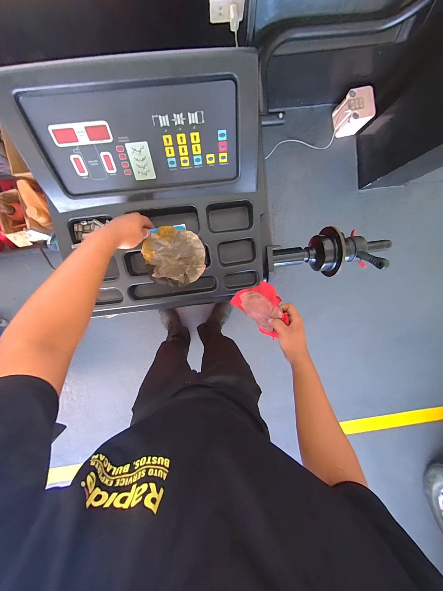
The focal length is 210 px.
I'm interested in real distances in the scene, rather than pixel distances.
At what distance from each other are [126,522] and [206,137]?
0.613 metres

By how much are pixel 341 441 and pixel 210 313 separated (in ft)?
3.449

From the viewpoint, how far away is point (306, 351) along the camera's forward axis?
466 millimetres

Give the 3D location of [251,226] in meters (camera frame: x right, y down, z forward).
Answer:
(0.083, -0.191, 0.580)

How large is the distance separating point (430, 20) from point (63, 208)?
5.052ft

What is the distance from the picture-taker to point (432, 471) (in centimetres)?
151.5

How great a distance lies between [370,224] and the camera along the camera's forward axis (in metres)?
1.354

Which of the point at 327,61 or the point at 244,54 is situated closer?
the point at 244,54

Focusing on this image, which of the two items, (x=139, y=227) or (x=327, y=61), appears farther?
(x=327, y=61)

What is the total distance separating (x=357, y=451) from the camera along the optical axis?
1857 mm

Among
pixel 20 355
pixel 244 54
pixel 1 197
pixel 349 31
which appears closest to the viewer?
pixel 20 355

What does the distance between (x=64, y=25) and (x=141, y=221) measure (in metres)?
1.107

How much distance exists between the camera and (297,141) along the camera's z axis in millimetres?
1246

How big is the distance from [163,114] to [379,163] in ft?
4.141

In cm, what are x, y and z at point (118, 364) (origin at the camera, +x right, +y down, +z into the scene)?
(-73.0, 48.7, 148.8)

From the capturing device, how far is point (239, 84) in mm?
403

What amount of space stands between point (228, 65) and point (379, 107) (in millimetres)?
1248

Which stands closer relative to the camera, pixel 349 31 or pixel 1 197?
pixel 349 31

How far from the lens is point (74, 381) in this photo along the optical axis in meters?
1.519

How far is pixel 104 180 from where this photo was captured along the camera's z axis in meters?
0.499

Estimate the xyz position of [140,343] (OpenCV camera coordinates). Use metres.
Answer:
(-0.560, 0.332, 1.451)

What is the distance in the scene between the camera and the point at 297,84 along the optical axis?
1.130 metres

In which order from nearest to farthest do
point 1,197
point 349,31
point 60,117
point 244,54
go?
point 244,54 < point 60,117 < point 349,31 < point 1,197
